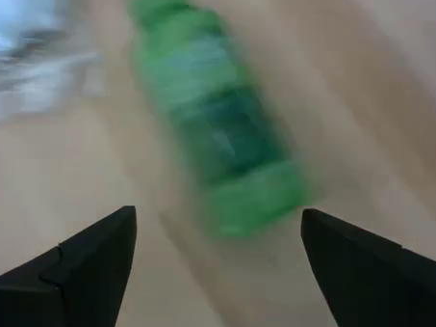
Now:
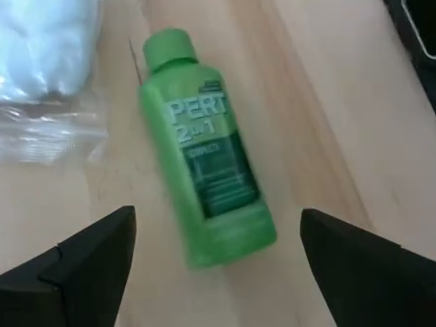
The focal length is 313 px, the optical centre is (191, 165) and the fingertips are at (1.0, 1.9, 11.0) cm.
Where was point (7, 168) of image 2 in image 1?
[10, 120]
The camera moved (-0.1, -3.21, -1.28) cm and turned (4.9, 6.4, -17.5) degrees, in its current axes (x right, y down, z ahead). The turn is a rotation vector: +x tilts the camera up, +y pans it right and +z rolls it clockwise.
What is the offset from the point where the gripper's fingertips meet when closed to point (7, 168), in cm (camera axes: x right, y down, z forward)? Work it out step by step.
Same point in image 1: (10, 120)
Lens distortion: small
With the camera's turn undone = (10, 120) rotated by (-4.9, -6.4, 17.5) degrees = (-16, 84)
Parallax in y = 84 − 168 = -84 px
Pixels from centre = 84 − 165 = -81 px
Depth = (focal length × move down − pixels from centre × move ahead) / parallax = (313 × (-3.21) − (-81) × (-1.28)) / (-84) = (-1004.73 − 103.68) / (-84) = -1108.41 / (-84) = 13.2 cm
Right of the camera = (x − centre x) × depth / focal length = (7 − 191) × 13.2 / 313 = -7.8 cm
Down from the camera = (y − centre y) × depth / focal length = (168 − 165) × 13.2 / 313 = 0.1 cm
Offset = (right, down, depth) − fingertips = (-7.8, 0.1, 13.2) − (1.0, 1.9, 11.0) = (-8.8, -1.8, 2.2) cm
Between the fingers? no
